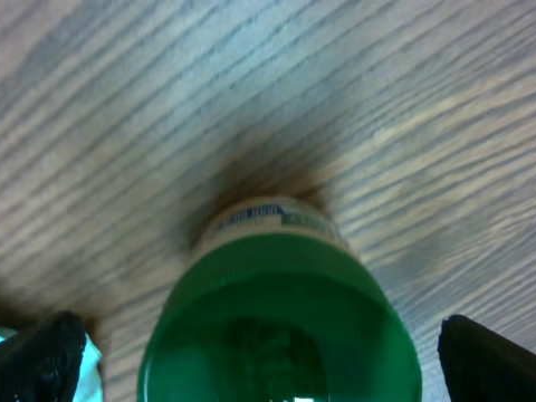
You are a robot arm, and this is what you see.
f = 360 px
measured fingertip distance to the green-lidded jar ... 20 mm.
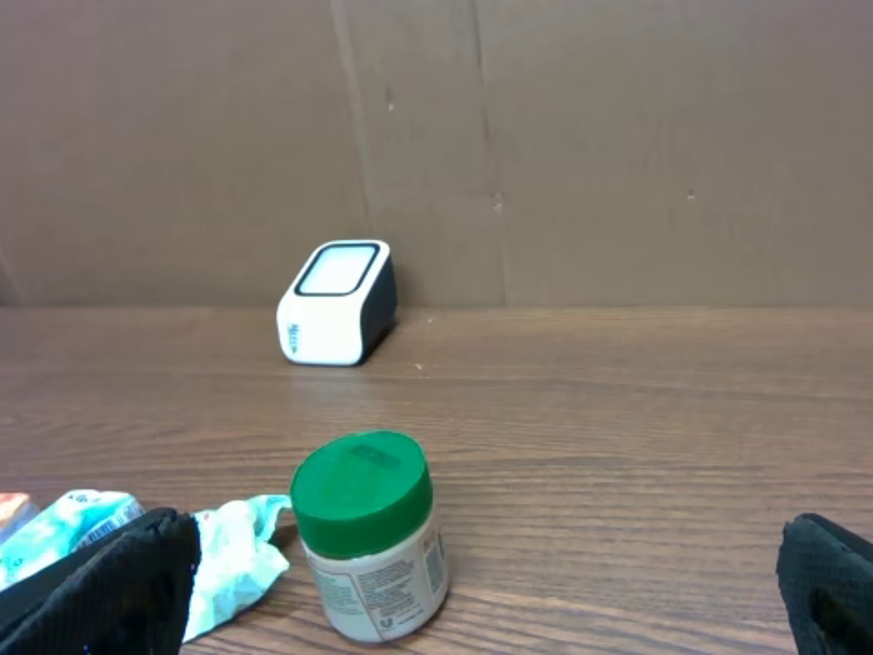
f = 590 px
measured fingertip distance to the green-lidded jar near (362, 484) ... 196 mm.
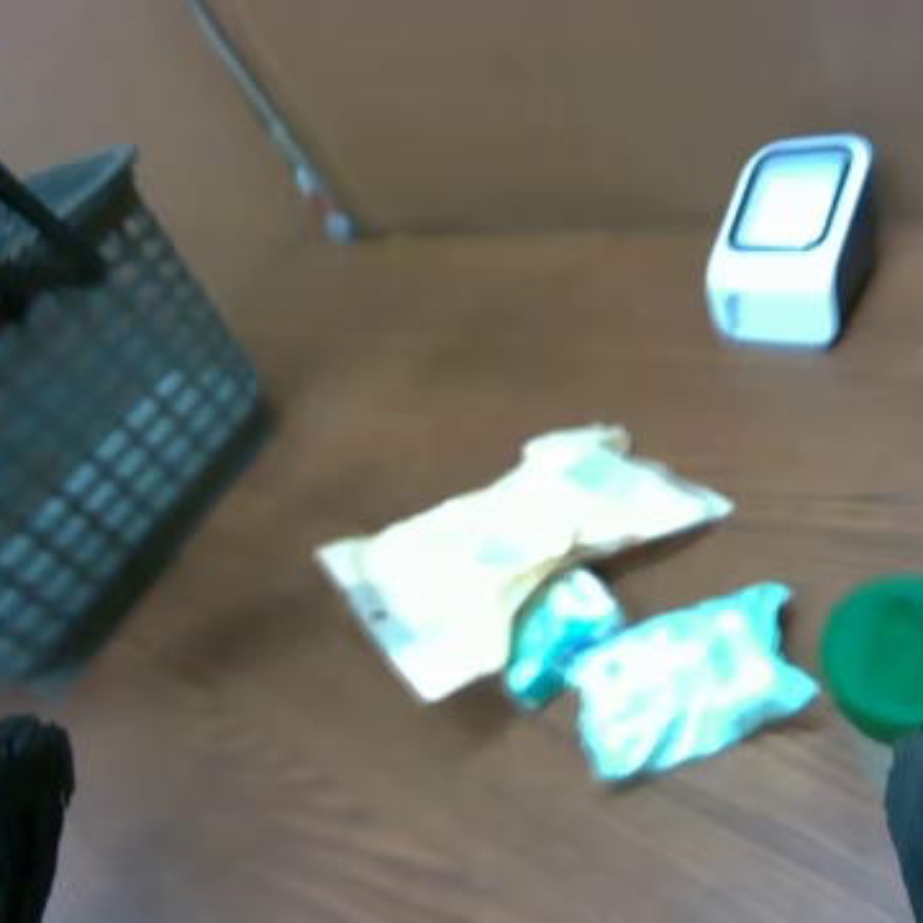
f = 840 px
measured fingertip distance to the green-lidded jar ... 272 mm.
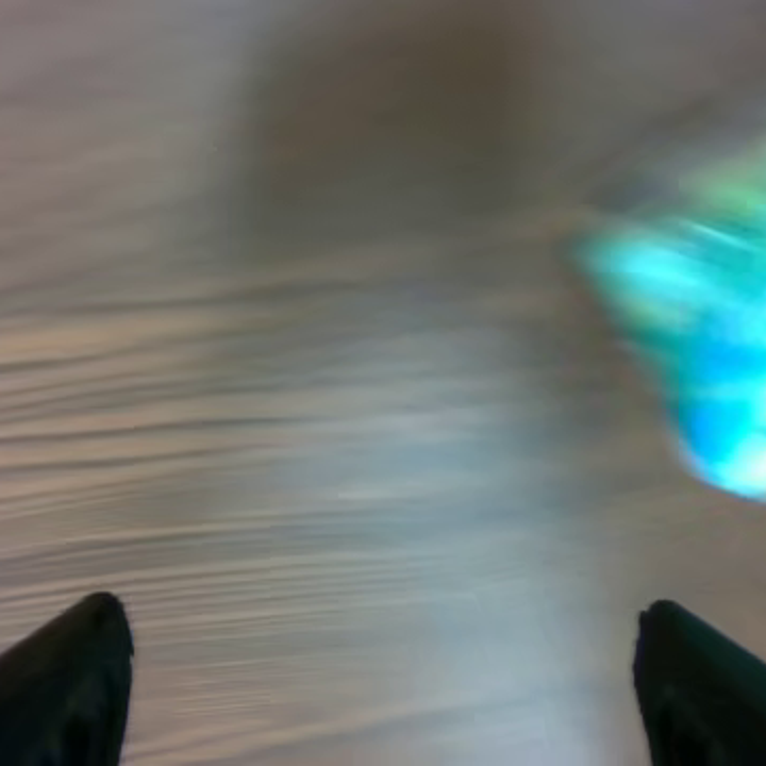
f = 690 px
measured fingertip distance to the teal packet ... 100 mm.
